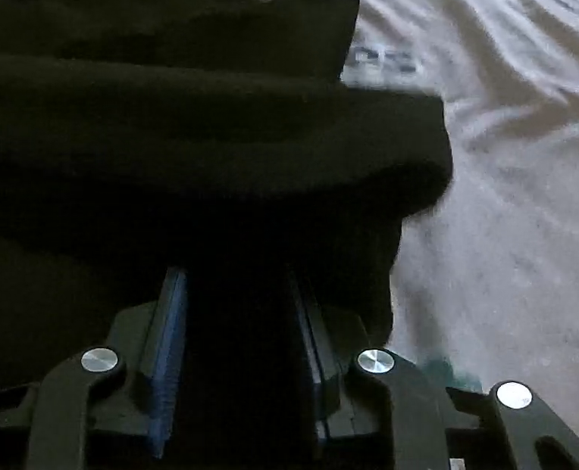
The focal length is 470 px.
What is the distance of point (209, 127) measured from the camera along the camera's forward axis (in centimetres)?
12.8

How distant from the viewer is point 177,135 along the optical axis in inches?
5.01

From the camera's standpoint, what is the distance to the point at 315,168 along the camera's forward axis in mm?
118

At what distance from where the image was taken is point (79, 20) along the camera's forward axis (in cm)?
19.6

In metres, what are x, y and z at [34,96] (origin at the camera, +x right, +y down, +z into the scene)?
(-0.082, -0.043, 0.129)

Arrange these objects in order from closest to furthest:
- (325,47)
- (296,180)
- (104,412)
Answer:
(104,412)
(296,180)
(325,47)

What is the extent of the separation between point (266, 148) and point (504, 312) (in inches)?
3.82

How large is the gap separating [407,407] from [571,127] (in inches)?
7.13

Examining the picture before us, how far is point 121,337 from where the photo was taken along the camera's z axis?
0.285 feet

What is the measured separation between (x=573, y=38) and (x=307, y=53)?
0.177 m

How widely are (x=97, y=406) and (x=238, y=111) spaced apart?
0.089m

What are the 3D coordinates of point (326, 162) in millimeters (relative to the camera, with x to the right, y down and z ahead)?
(10, -19, 119)

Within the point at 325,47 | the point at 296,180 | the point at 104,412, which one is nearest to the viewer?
the point at 104,412

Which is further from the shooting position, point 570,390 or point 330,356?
point 570,390

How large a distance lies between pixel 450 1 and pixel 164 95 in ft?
0.615

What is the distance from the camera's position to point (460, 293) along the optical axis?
14.7 centimetres

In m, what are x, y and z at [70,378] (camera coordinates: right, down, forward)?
(-0.037, 0.027, 0.072)

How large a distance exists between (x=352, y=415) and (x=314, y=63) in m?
0.138

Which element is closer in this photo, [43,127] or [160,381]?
[160,381]

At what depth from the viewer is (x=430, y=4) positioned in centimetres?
22.8

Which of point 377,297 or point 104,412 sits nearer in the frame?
point 104,412

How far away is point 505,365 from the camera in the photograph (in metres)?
0.135

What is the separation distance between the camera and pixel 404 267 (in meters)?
0.149
